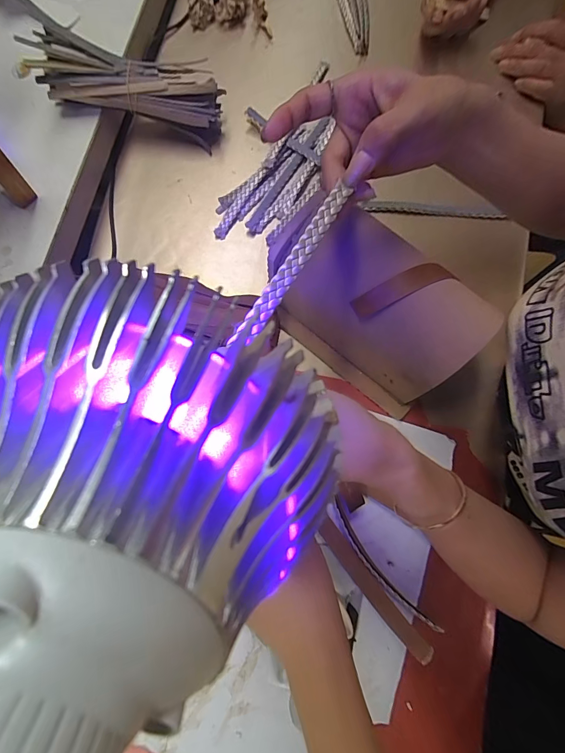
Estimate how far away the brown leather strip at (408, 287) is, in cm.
30.4
